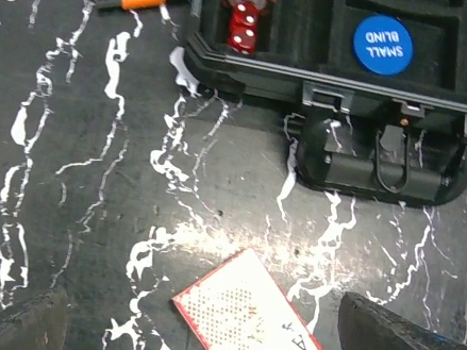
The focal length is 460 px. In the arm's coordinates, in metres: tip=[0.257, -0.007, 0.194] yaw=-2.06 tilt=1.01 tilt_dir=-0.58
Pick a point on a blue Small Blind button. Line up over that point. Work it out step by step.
Blue Small Blind button: pixel (383, 43)
Going straight down, the gripper lands at: (165, 302)
Error right in the image ≈ 0.165 m
Error up in the image ≈ 0.201 m
Image right, in the arm's axes = (cos(yaw), sin(yaw)) = (cos(-2.06), sin(-2.06)) = (-0.470, -0.883)
Image up, in the arm's axes = (-sin(yaw), cos(yaw)) = (0.883, -0.470)
Move = error right · image right + error up · image up = 0.165 · (-0.470, -0.883) + 0.201 · (0.883, -0.470) = (0.100, -0.240) m
Target = tip + move = (0.257, -0.007) + (0.100, -0.240) = (0.357, -0.247) m
Length of the move = √(0.100² + (-0.240)²) = 0.260 m
Lined up already (within 0.02 m)? 0.260 ≥ 0.02, so no
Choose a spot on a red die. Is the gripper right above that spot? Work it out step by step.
Red die: pixel (243, 37)
Going straight down, the gripper lands at: (165, 302)
Error right in the image ≈ 0.050 m
Error up in the image ≈ 0.185 m
Image right, in the arm's axes = (cos(yaw), sin(yaw)) = (cos(-2.06), sin(-2.06)) = (-0.470, -0.883)
Image up, in the arm's axes = (-sin(yaw), cos(yaw)) = (0.883, -0.470)
Move = error right · image right + error up · image up = 0.050 · (-0.470, -0.883) + 0.185 · (0.883, -0.470) = (0.140, -0.131) m
Target = tip + move = (0.257, -0.007) + (0.140, -0.131) = (0.397, -0.138) m
Length of the move = √(0.140² + (-0.131)²) = 0.192 m
Lined up (within 0.02 m)? 0.192 ≥ 0.02, so no
